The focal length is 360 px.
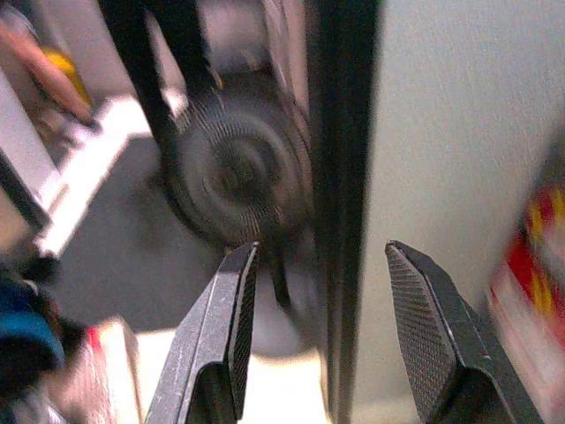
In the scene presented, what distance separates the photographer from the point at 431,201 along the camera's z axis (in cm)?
39.8

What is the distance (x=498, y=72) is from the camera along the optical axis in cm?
30.5

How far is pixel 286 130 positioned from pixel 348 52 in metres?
0.413

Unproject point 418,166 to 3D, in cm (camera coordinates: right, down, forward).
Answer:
(14.2, -4.5, 36.8)

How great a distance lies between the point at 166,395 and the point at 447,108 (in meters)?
0.335

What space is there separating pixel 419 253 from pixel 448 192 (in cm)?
32.6

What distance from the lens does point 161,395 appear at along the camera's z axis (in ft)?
0.208

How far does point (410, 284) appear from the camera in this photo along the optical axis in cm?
9.3

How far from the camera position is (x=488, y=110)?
32.7 centimetres

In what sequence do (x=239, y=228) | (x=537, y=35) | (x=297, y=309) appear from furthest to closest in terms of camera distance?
(x=297, y=309), (x=239, y=228), (x=537, y=35)

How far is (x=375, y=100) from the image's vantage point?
33.2 cm

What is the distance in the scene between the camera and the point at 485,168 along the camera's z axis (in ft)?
1.206

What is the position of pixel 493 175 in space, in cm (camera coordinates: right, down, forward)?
(22.4, -3.7, 37.3)

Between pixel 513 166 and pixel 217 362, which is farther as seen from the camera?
pixel 513 166

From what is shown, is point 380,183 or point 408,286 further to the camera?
point 380,183

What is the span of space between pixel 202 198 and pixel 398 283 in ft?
2.240

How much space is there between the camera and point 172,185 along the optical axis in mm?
713

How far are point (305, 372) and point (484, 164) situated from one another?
69.1cm

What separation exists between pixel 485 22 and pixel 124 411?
30.71 inches

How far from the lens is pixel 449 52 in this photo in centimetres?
28.8

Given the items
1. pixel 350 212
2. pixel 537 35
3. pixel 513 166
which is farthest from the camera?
pixel 350 212

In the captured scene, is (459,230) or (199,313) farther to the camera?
(459,230)

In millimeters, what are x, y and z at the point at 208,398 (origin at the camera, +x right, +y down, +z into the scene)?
(-14, 37, 69)
